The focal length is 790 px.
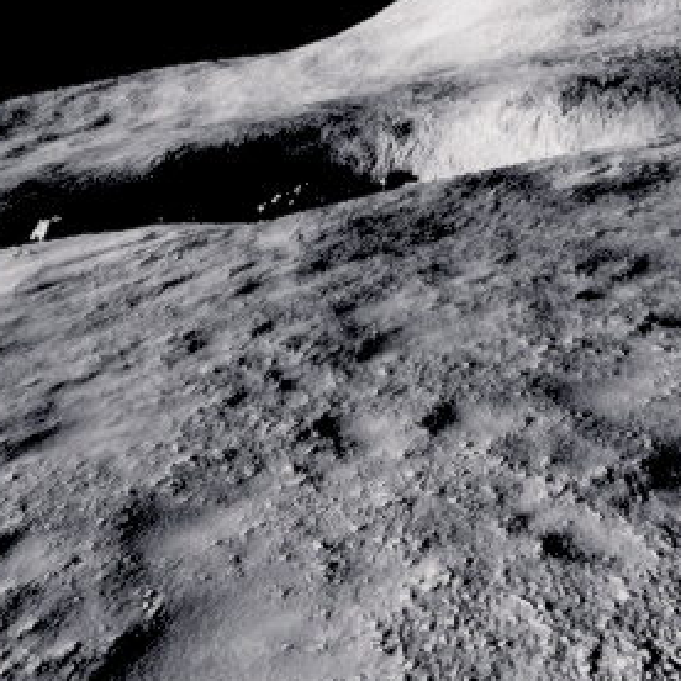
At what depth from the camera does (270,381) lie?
29.7ft

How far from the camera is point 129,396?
29.8 ft

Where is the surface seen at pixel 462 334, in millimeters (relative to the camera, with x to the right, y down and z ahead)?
(1361, -29, 9749)

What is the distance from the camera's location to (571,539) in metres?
5.43

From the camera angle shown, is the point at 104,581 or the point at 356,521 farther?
the point at 356,521

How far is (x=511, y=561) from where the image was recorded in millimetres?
5227

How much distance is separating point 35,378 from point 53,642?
6036mm

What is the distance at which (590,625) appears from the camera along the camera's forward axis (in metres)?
4.53

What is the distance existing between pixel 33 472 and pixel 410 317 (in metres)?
5.41

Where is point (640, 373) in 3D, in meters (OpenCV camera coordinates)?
(2.75, 0.36, 8.10)

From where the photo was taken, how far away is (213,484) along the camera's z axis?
6.66 meters

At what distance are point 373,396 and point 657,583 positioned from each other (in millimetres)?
3771

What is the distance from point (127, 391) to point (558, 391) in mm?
4783

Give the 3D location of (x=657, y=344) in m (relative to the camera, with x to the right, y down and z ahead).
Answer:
(3.13, 0.09, 8.77)

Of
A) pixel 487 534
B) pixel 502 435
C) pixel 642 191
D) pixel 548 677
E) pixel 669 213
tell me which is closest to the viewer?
pixel 548 677

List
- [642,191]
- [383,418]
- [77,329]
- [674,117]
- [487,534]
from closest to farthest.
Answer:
[487,534], [383,418], [77,329], [642,191], [674,117]

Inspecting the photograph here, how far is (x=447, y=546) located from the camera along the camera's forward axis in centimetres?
547

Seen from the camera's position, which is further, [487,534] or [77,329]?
[77,329]

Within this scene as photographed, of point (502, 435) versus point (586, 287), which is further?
point (586, 287)

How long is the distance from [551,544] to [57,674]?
3240mm

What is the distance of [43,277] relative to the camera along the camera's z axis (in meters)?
16.8

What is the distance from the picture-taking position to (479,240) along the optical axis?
1423cm

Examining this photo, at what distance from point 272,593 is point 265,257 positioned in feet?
35.8
